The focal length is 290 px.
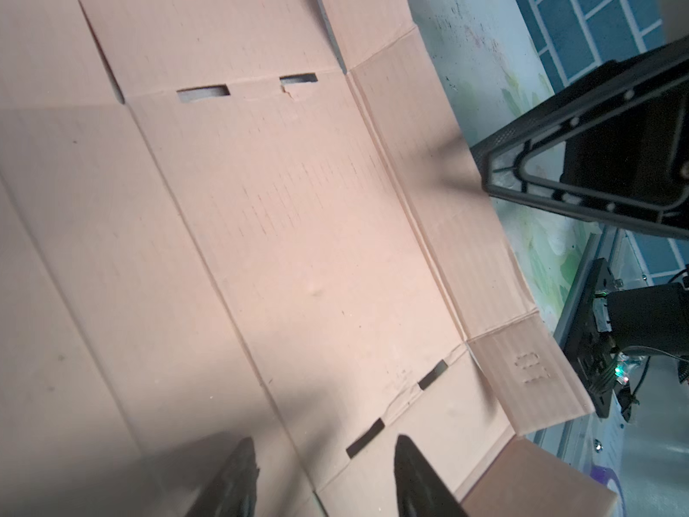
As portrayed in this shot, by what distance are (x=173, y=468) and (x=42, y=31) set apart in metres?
0.137

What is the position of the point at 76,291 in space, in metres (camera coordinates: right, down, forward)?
(-0.079, 0.009, 0.079)

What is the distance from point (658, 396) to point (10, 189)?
67.2 cm

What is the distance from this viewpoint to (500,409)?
0.181 meters

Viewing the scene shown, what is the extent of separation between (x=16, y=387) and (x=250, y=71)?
137mm

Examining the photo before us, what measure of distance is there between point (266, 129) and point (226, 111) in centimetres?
1.8

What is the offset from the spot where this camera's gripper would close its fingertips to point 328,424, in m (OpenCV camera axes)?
(0.001, 0.005, 0.024)

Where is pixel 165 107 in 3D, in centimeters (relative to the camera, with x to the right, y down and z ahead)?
(-6.8, -5.3, 10.9)

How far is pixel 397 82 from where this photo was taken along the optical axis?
171mm

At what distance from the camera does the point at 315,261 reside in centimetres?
13.1

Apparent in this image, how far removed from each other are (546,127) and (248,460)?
0.504 ft

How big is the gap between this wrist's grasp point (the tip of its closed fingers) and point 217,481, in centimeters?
3.3

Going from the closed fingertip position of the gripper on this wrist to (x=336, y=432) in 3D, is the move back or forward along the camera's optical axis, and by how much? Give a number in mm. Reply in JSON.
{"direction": "forward", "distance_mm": 26}

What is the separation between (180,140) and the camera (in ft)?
0.358

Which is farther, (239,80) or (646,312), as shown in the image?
(646,312)

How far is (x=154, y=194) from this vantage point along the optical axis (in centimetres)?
9.9

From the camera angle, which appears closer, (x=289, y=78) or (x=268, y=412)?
(x=268, y=412)

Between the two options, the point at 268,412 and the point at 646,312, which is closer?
the point at 268,412

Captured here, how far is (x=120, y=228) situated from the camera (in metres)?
0.090

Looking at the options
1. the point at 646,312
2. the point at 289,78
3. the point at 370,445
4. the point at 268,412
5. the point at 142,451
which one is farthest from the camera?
the point at 646,312

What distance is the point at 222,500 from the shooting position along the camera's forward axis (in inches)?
2.44

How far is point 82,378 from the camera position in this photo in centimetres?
7.4

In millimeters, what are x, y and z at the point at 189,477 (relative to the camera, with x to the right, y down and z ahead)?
(-48, 63, 82)

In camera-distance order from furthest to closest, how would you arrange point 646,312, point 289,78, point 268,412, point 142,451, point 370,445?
1. point 646,312
2. point 289,78
3. point 370,445
4. point 268,412
5. point 142,451

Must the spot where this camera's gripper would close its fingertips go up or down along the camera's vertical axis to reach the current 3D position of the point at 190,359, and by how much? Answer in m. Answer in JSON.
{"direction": "up", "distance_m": 0.027}

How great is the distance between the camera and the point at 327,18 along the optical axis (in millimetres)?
171

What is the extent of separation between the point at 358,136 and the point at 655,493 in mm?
482
